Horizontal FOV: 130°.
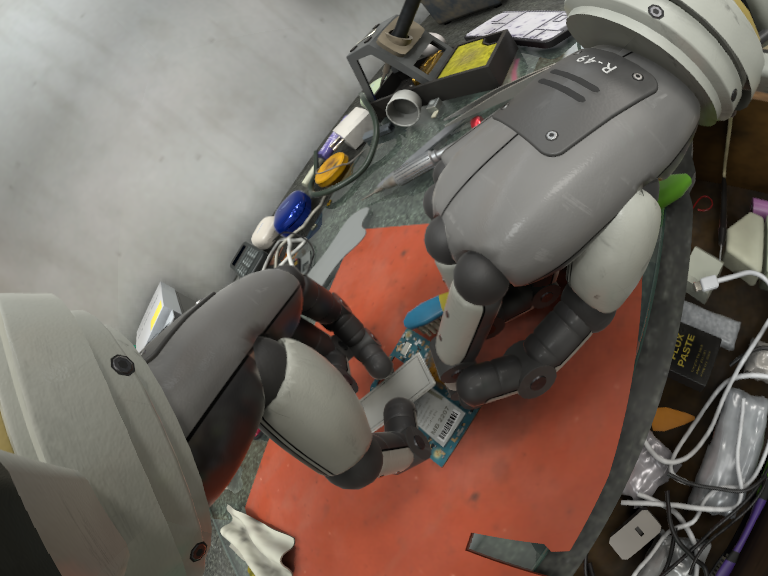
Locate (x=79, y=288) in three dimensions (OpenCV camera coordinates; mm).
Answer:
(-374, 1, 298)

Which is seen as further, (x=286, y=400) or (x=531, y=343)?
(x=531, y=343)

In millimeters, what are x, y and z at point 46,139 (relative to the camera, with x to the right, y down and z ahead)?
(-396, -174, 227)

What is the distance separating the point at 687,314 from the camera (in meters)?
0.196

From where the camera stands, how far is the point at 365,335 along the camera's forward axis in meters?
0.152

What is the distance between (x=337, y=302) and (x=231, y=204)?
13.31 inches

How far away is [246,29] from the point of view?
13.50 inches

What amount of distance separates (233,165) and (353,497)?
0.405 m

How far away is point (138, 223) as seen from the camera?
0.334 m

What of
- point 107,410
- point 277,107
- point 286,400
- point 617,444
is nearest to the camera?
point 107,410

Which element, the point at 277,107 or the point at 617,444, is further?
the point at 277,107

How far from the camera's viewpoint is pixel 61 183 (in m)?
0.256

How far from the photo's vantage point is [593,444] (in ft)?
0.319

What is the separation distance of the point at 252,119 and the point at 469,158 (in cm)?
41.3

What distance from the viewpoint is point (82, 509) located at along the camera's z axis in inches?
0.58

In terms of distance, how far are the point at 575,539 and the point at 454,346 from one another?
87 mm

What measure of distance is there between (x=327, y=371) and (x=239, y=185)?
40.3 centimetres

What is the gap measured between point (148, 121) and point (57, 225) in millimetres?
169

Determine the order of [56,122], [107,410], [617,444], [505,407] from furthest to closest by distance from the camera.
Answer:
[56,122], [505,407], [617,444], [107,410]

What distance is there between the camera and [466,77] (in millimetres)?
241

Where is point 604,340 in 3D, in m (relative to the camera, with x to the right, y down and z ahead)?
(0.086, 0.021, 0.112)

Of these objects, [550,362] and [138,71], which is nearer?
[550,362]

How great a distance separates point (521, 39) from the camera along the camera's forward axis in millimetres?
237
